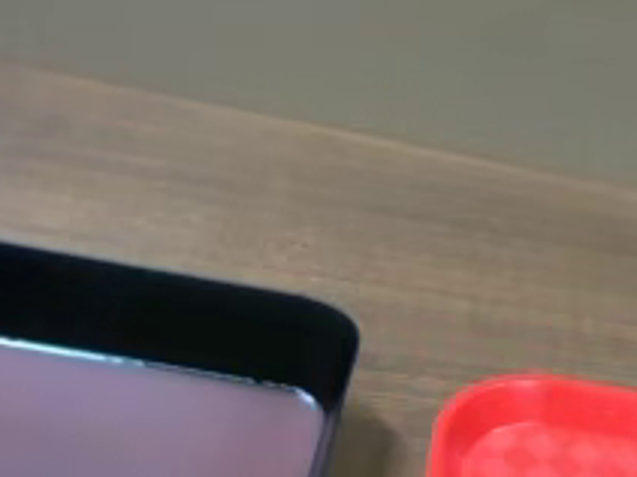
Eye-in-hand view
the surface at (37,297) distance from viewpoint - 39.5 cm
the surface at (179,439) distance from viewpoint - 36.4 cm
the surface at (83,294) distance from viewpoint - 39.0 cm
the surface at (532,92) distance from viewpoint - 59.0 cm
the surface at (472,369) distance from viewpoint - 41.8 cm
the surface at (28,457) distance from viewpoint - 35.2 cm
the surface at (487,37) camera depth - 58.0 cm
